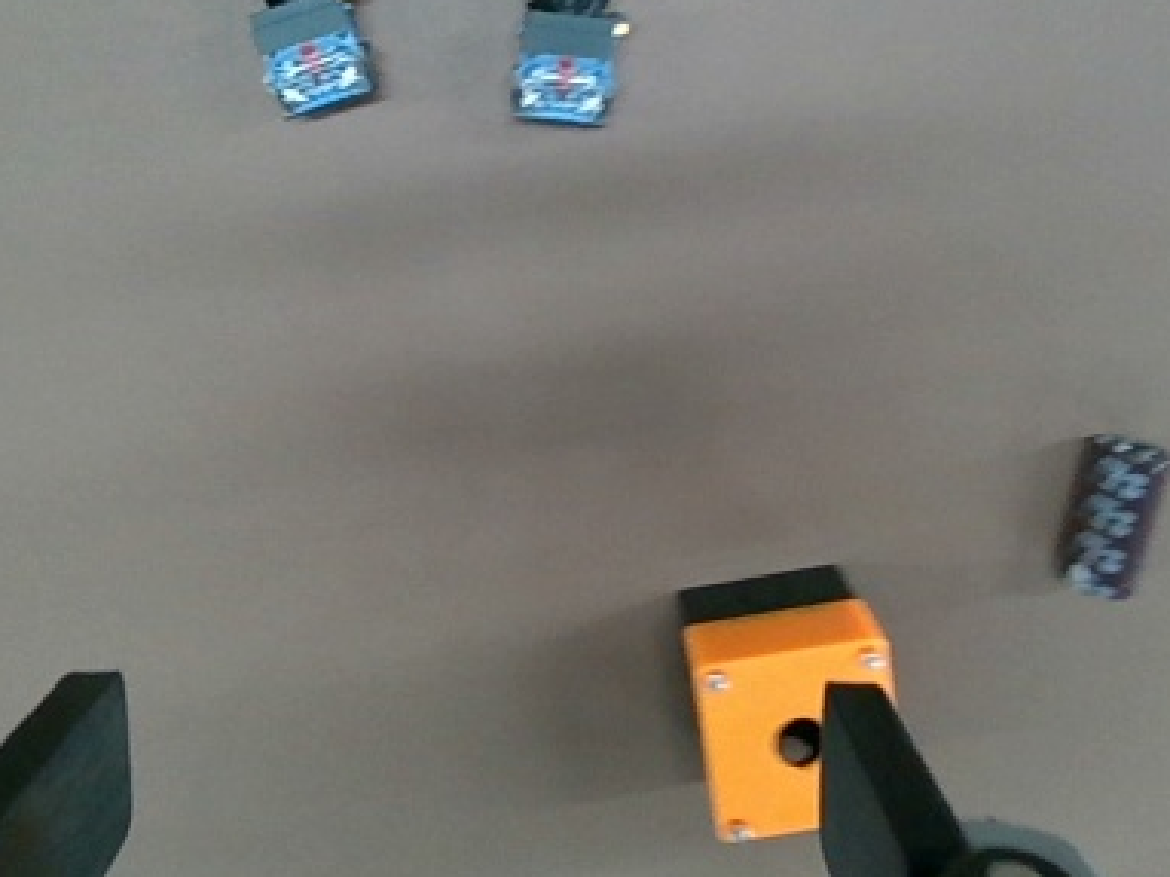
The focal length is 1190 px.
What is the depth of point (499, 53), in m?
0.449
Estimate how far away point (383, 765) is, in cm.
51.4
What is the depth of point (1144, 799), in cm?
53.1
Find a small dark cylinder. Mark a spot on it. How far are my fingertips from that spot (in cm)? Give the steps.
Where the fingertips would meet: at (486, 713), depth ≈ 16.4 cm
Small dark cylinder: at (1116, 514), depth ≈ 47.5 cm
Forward = object depth - fingertip depth = 47.5 - 16.4 = 31.1 cm
Right of the fingertips ≈ 23.4 cm
Down from the fingertips ≈ 3.4 cm
Straight-line distance = √(forward² + right² + down²) = √(31.1² + 23.4² + 3.4²) = 39.1 cm
